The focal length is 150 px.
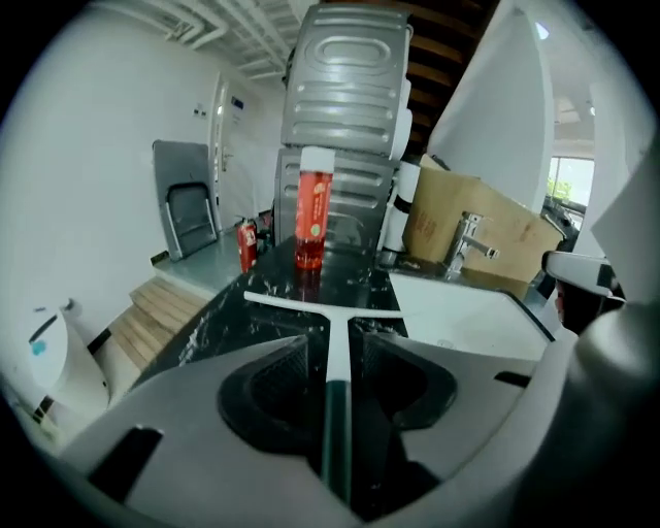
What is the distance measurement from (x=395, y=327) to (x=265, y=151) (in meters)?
2.98

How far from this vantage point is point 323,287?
26.6 cm

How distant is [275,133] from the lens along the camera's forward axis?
2007 mm

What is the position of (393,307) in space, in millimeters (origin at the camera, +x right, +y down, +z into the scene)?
(101, 76, 241)

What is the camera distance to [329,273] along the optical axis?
0.31 meters

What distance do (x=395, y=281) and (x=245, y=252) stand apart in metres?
0.96

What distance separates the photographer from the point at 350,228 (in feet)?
2.27

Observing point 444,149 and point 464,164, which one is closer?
point 464,164

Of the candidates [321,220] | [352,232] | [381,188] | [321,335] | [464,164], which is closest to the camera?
[321,335]

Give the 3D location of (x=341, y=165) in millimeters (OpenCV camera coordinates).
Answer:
(39, -393, 576)

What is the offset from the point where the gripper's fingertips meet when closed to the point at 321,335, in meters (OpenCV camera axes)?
(-0.021, 0.037, 0.069)

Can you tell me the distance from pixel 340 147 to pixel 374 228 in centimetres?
37.1

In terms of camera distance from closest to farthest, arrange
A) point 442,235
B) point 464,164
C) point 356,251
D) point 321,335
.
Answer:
point 321,335 → point 356,251 → point 442,235 → point 464,164

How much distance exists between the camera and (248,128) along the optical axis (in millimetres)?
1680

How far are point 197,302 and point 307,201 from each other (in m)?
1.35

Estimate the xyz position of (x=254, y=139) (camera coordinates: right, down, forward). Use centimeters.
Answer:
(-120.8, -189.3, 189.6)

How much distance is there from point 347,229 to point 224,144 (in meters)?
2.04

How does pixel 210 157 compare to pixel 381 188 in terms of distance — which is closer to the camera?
pixel 381 188

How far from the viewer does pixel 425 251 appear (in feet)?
1.90

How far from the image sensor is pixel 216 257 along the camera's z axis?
129.5 centimetres

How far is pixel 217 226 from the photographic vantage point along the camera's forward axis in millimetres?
1648

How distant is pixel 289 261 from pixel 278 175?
1.654 feet

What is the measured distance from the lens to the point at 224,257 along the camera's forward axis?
1.32 m

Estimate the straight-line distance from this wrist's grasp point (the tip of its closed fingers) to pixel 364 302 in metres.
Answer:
0.14

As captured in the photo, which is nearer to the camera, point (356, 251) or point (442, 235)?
point (356, 251)

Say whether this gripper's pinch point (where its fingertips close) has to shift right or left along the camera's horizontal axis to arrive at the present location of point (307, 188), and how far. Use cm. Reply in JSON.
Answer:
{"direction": "left", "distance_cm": 4.9}

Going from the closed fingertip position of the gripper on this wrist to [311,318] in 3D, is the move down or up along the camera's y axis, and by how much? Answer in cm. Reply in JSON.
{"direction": "down", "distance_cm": 2.3}
